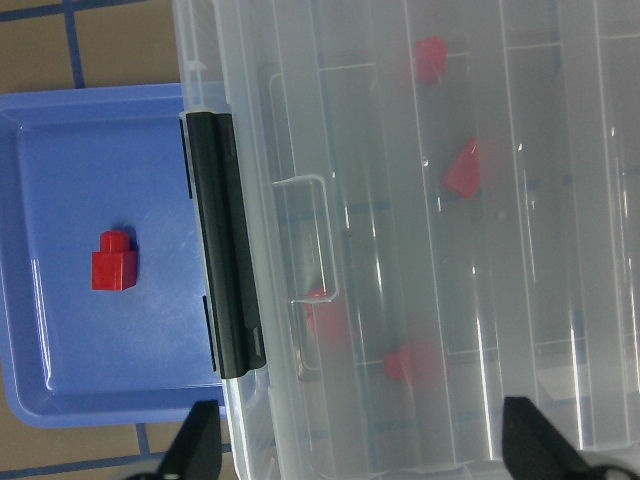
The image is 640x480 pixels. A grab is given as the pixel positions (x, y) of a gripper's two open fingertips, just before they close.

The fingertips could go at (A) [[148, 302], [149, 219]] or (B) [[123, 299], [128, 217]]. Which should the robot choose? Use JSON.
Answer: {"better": "B", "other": "misses"}

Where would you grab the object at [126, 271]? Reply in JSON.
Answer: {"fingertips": [[90, 258], [145, 259]]}

